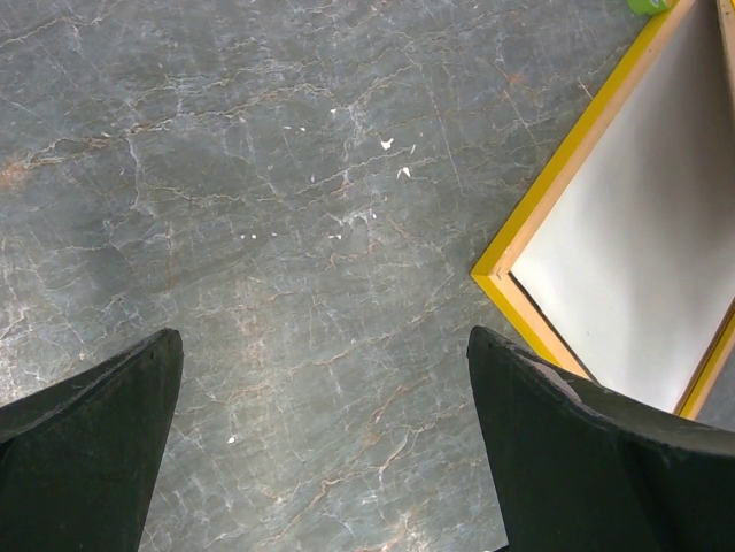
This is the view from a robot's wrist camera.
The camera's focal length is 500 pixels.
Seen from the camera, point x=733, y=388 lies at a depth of 63 cm.
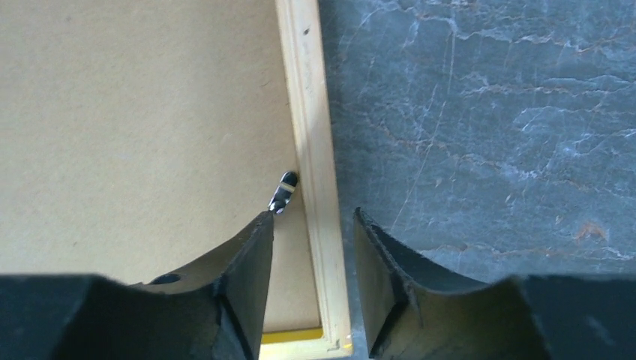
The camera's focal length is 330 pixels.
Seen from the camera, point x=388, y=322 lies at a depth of 7 cm.
